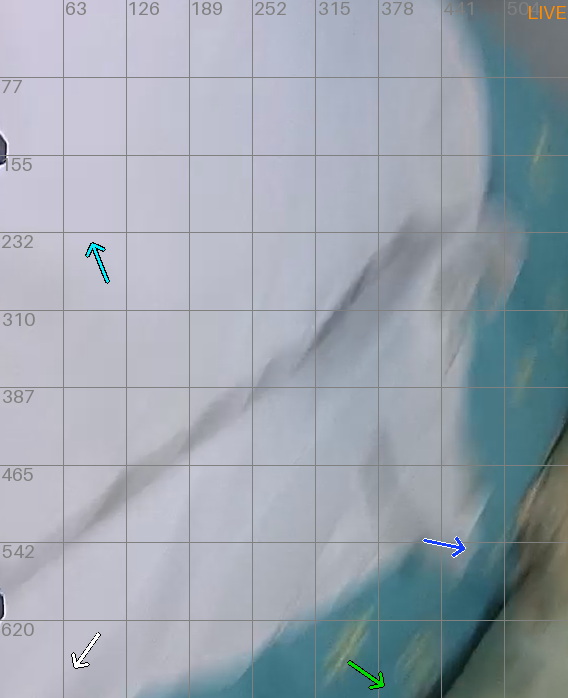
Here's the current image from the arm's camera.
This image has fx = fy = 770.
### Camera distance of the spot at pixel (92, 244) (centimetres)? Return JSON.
{"answer_cm": 26.8}

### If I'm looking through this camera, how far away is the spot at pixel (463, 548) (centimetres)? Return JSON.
{"answer_cm": 59.5}

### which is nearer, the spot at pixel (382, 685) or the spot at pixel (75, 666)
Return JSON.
{"answer": "spot at pixel (75, 666)"}

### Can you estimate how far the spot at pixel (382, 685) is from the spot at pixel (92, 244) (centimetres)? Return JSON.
{"answer_cm": 51.5}

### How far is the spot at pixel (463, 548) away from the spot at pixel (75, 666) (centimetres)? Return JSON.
{"answer_cm": 39.4}

